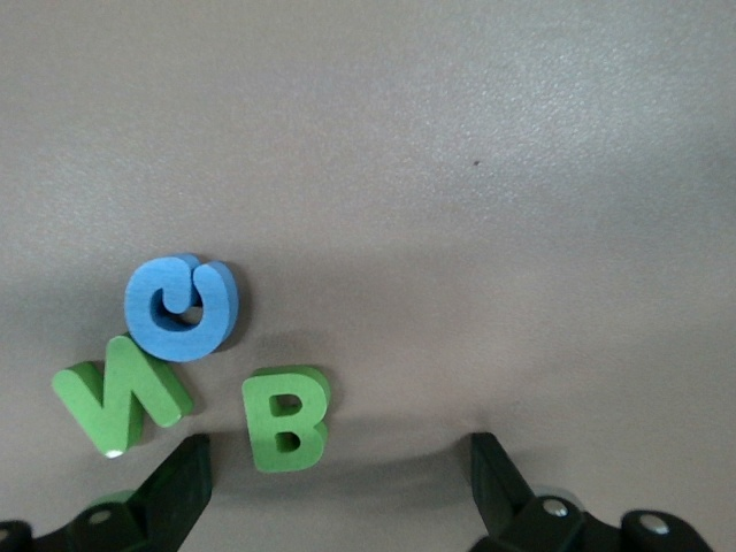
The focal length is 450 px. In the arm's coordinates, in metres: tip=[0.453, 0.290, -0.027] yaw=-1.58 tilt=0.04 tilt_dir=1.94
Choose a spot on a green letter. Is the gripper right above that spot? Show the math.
Green letter: at (288, 431)
Going straight down, the gripper lands at: (341, 439)
Offset right in the picture ≈ -0.015 m
Offset up in the picture ≈ 0.014 m
Picture right, in the arm's axes = (cos(yaw), sin(yaw)) = (cos(-1.58), sin(-1.58)) = (-0.009, -1.000)
Picture up, in the arm's axes = (-sin(yaw), cos(yaw)) = (1.000, -0.009)
Move = offset right · picture right + offset up · picture up = -0.015 · (-0.009, -1.000) + 0.014 · (1.000, -0.009) = (0.014, 0.015) m
Goal = tip + move = (0.453, 0.290) + (0.014, 0.015) = (0.467, 0.305) m
Length of the move = √(0.014² + 0.015²) = 0.021 m
Lined up (within 0.02 m)? 0.021 ≥ 0.02, so no
